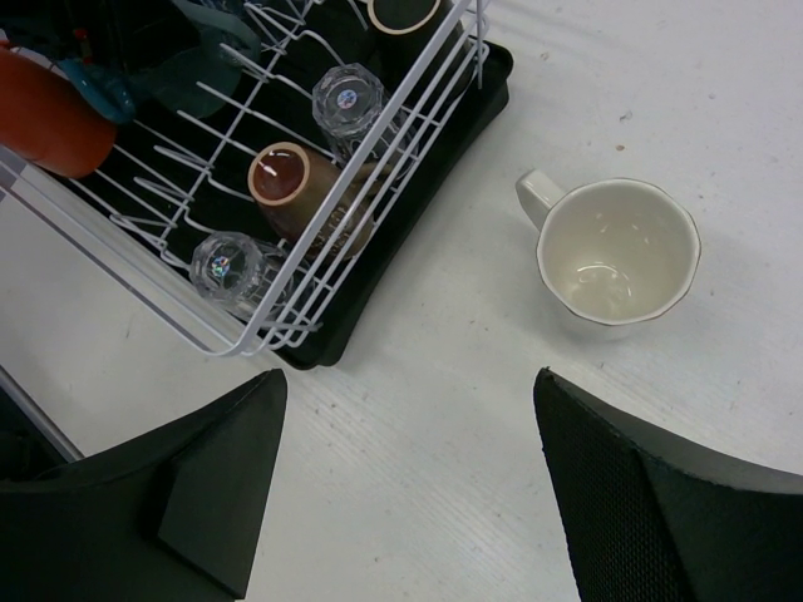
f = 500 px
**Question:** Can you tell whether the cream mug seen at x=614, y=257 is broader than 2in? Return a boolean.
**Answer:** True

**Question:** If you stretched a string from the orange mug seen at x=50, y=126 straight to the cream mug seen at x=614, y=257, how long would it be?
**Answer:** Approx. 18.4in

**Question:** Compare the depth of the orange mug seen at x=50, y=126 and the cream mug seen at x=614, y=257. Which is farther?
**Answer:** The orange mug

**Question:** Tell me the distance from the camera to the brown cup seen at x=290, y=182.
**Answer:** Approx. 11.5in

